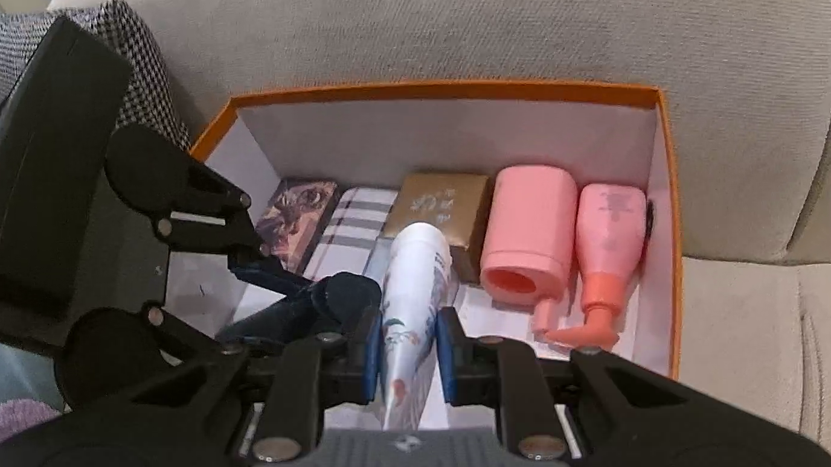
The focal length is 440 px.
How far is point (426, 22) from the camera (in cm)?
23.1
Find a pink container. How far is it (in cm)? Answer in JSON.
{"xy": [527, 252], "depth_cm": 22.7}
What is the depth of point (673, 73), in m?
0.184
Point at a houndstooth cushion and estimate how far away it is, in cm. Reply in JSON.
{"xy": [154, 110], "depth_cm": 31.9}
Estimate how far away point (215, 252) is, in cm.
19.2
